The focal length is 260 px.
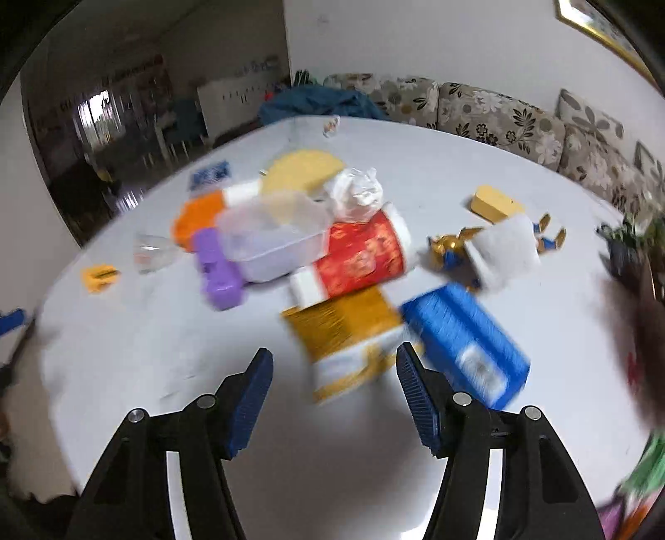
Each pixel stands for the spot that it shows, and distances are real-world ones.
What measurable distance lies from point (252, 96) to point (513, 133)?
2565mm

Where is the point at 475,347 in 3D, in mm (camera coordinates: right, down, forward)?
(68, 30, 111)

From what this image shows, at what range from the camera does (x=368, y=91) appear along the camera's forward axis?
1.183m

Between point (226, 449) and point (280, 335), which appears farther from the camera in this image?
point (280, 335)

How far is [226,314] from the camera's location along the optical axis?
0.165 meters

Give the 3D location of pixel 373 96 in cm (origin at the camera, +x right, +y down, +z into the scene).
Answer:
(21.8, -110.6, 118.4)

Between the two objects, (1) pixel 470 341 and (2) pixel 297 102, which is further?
(2) pixel 297 102

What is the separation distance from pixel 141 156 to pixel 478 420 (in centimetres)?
445.8

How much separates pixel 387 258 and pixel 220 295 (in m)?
0.113

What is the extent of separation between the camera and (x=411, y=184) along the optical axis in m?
0.254

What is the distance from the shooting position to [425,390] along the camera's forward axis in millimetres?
79

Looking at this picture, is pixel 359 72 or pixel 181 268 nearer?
pixel 181 268

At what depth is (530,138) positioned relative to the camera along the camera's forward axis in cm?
86.8

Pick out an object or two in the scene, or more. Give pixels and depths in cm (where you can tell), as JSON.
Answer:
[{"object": "crumpled clear bag", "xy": [357, 195]}, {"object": "blue box", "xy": [465, 336], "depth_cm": 11.6}, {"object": "red cup", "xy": [361, 253], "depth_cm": 15.5}]

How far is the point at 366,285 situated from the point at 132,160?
4.417 m

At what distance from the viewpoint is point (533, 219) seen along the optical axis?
0.709 feet

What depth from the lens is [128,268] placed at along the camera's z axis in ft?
0.667

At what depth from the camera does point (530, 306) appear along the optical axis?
142 mm
